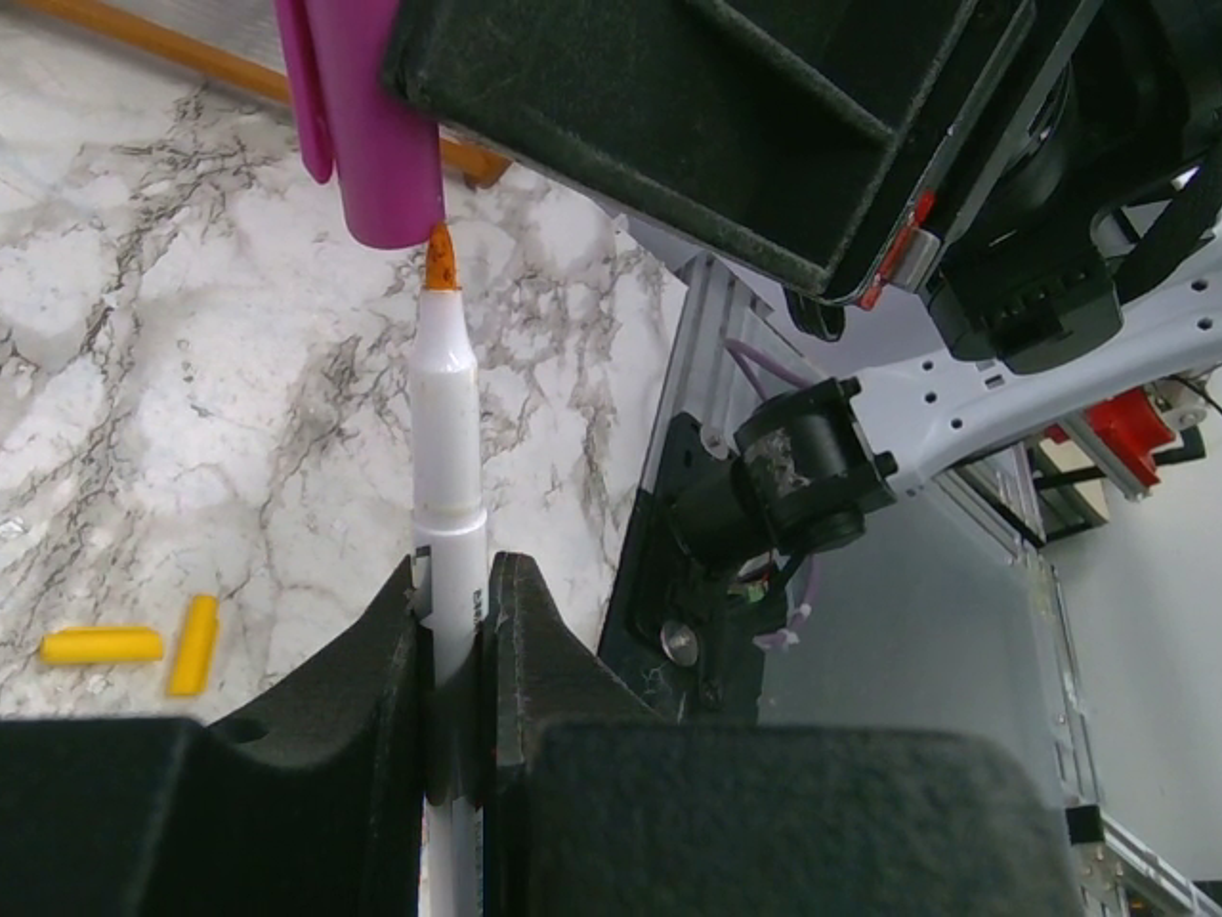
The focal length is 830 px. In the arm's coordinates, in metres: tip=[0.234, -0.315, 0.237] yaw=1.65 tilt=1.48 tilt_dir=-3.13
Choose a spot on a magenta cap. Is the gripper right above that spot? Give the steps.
Magenta cap: pixel (367, 134)
Spot straight below the gripper: (129, 797)
Gap right in the image ≈ -0.055 m (measured in the arm's xy plane; from this camera angle, the point appears right of the landing spot)
Gap up in the image ≈ 0.004 m
Image right, in the arm's axes = (cos(yaw), sin(yaw)) = (cos(1.65), sin(1.65)) = (-0.079, 0.997)
Image up, in the arm's axes = (-sin(yaw), cos(yaw)) = (-0.997, -0.079)
Move = gap right × image right + gap up × image up = -0.055 × (-0.079, 0.997) + 0.004 × (-0.997, -0.079) = (0.000, -0.055) m
Goal = tip + move = (0.234, -0.315) + (0.000, -0.055) = (0.234, -0.370) m
Length of the move = √(0.000² + (-0.055)²) = 0.055 m
Lined up (within 0.02 m)? 0.055 ≥ 0.02, so no
